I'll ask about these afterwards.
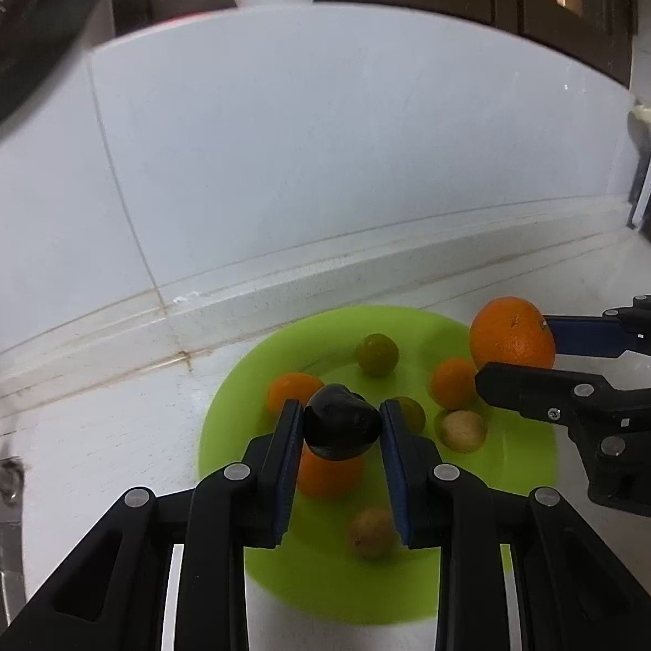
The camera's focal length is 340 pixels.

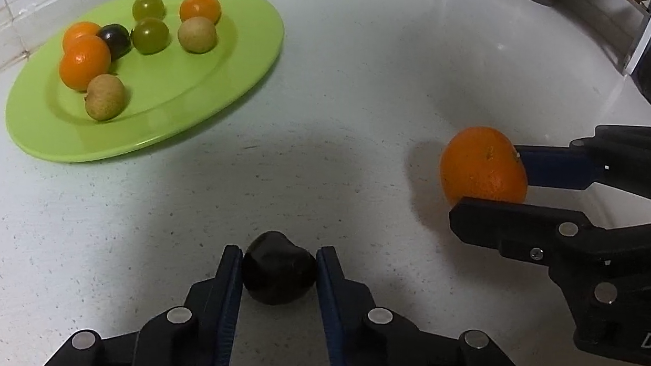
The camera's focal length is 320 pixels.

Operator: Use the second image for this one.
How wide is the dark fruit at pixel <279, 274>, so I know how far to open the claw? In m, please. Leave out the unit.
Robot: 0.027
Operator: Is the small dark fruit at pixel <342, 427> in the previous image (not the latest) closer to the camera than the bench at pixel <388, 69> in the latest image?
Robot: Yes.
